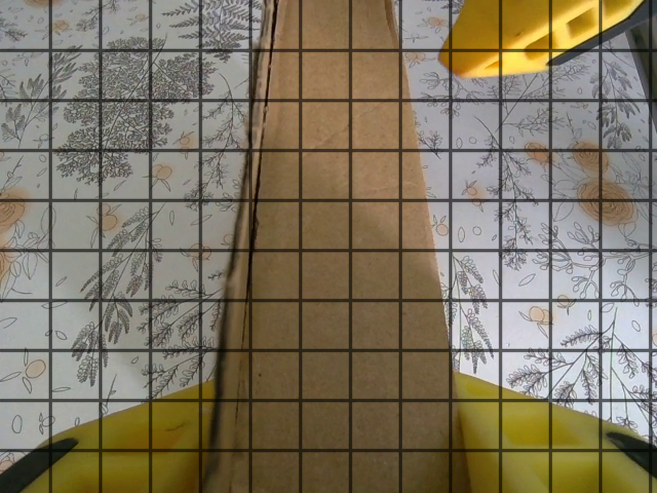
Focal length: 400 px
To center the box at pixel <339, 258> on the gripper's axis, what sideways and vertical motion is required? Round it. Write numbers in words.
zero centimetres left, four centimetres up
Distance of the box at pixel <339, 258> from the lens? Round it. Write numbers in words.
eight centimetres
